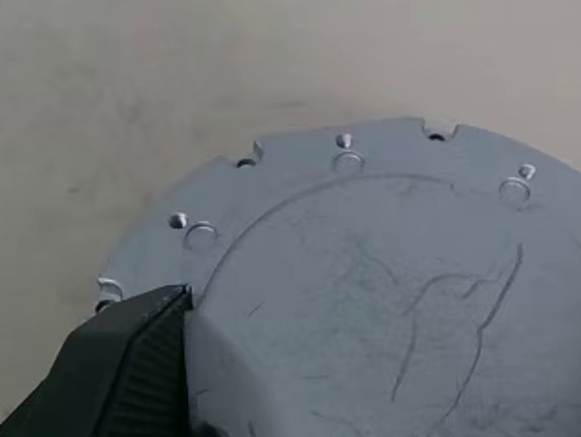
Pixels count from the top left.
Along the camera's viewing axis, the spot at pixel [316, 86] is 16.3 centimeters out.
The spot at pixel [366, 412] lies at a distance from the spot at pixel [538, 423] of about 2.1 centimeters.
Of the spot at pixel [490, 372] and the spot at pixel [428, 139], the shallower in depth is the spot at pixel [490, 372].
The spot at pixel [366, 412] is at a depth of 8.8 centimeters.
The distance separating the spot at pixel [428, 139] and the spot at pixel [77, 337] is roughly 6.3 centimeters.
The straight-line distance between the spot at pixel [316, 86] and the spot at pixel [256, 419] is 9.3 centimeters.
